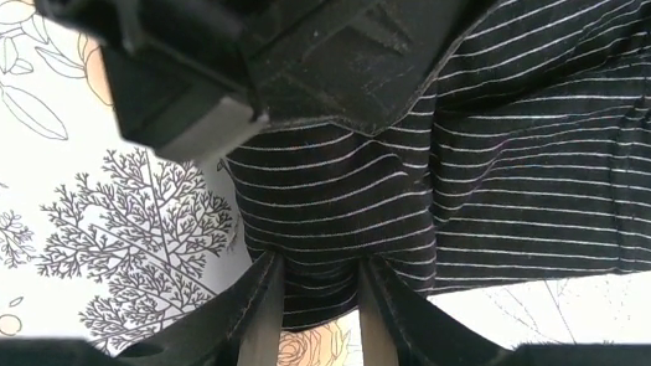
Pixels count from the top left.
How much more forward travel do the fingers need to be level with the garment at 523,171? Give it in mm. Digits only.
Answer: 21
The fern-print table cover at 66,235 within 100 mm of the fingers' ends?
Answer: Yes.
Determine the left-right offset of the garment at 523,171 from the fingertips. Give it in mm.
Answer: right by 63
